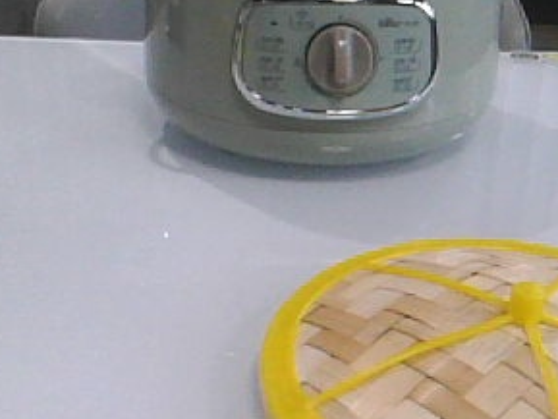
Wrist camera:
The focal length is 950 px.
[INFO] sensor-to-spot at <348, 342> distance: 40.0 centimetres
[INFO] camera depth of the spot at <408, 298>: 42.2 centimetres
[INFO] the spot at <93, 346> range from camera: 44.2 centimetres
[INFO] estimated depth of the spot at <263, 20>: 55.5 centimetres
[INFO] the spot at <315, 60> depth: 55.5 centimetres
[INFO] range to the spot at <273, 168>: 63.1 centimetres
